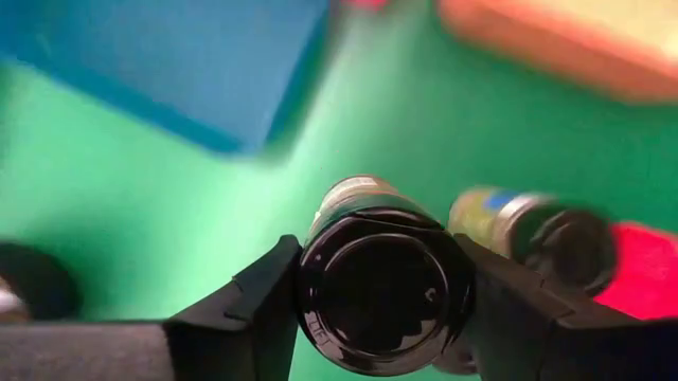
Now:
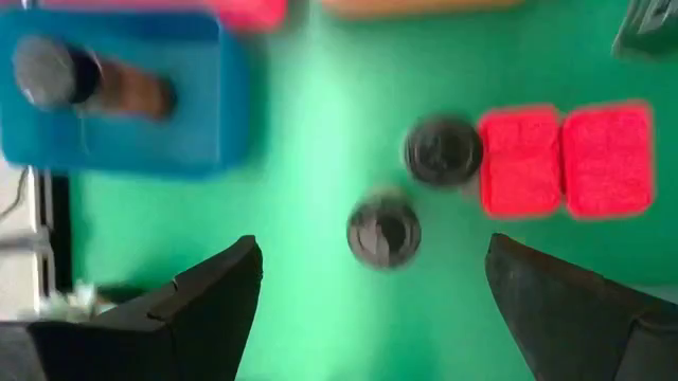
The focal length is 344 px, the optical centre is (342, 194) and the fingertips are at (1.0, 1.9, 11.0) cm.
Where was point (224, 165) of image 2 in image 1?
[258, 151]
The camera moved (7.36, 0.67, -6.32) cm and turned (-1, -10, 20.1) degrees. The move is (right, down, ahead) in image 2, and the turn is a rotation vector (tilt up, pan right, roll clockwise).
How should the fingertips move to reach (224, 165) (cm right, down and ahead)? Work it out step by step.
Match in image 1: (258, 151)
Lens distortion: small
Without the rotation = (258, 151) rotated by (1, 10, -20.1) degrees = (308, 167)
Disparity in x = 308 - 224 = 84 px
Pixels from centre = 308 - 342 = -34 px
Depth = (focal length * move right - pixels from centre * move ahead) / disparity = (344 * 7.36 - (-34) * (-6.32)) / 84 = (2531.84 - 214.88) / 84 = 2316.96 / 84 = 27.6 cm
Right of the camera = (x - centre x) * depth / focal length = (224 - 342) * 27.6 / 344 = -9.5 cm
Down from the camera = (y - centre y) * depth / focal length = (165 - 194) * 27.6 / 344 = -2.3 cm
Offset = (right, down, depth) - fingertips = (-9.5, -2.3, 27.6) - (1.0, 1.9, 11.0) = (-10.5, -4.2, 16.6) cm
Would the fingertips close on that exact spot? no
